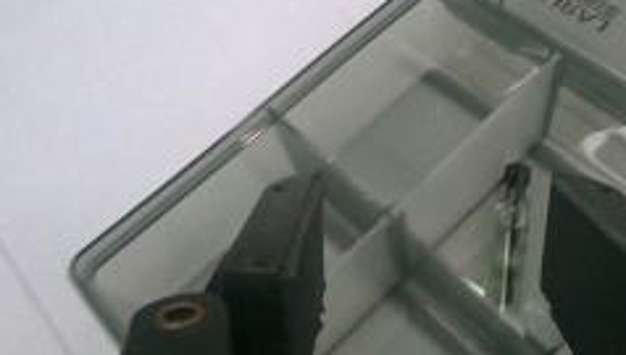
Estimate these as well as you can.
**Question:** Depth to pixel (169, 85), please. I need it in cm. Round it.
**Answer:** Roughly 22 centimeters

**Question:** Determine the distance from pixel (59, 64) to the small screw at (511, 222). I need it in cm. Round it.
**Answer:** Roughly 19 centimeters

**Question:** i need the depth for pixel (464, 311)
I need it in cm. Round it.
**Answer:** Roughly 15 centimeters

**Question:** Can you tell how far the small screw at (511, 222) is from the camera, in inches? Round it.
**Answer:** Roughly 6 inches

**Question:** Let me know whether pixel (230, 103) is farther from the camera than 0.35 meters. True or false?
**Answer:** False

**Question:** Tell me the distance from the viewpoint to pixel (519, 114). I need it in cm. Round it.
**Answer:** Roughly 15 centimeters

